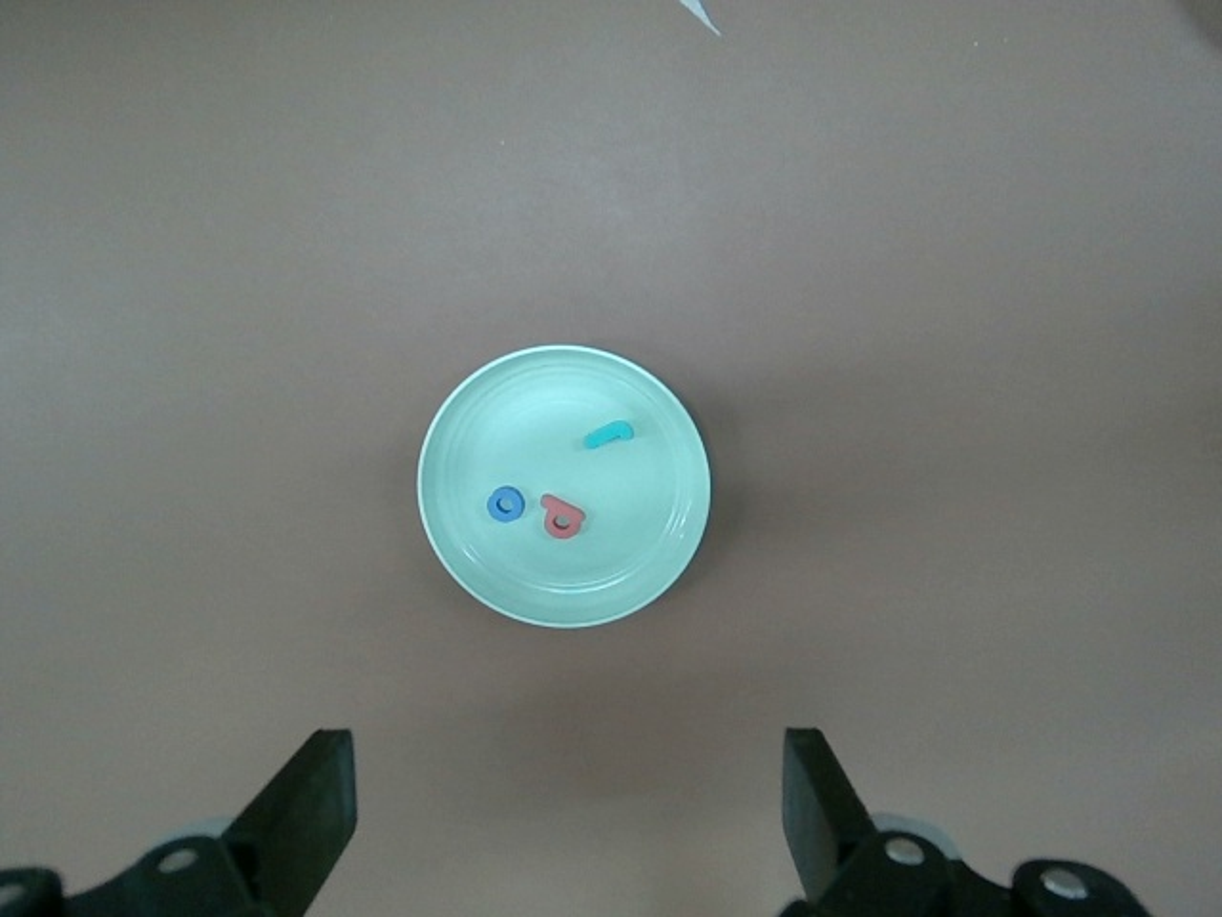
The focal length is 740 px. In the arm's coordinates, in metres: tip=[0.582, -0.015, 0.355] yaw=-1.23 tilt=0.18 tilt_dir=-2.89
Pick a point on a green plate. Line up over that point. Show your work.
Green plate: pixel (569, 425)
Spot straight below the gripper: (609, 420)
Gap right in the picture ~ -0.028 m
Gap up in the picture ~ -0.003 m
Picture right, in the arm's axes = (cos(yaw), sin(yaw)) = (cos(-1.23), sin(-1.23)) = (0.334, -0.942)
Picture up, in the arm's axes = (-sin(yaw), cos(yaw)) = (0.942, 0.334)
Move = gap right * picture right + gap up * picture up = -0.028 * (0.334, -0.942) + (-0.003) * (0.942, 0.334) = (-0.012, 0.025) m
New position = tip + move = (0.582, -0.015) + (-0.012, 0.025) = (0.570, 0.010) m
Length of the move = sqrt((-0.012)**2 + 0.025**2) = 0.028 m
Lined up before moving (within 0.02 m)? 0.028 >= 0.02, so no
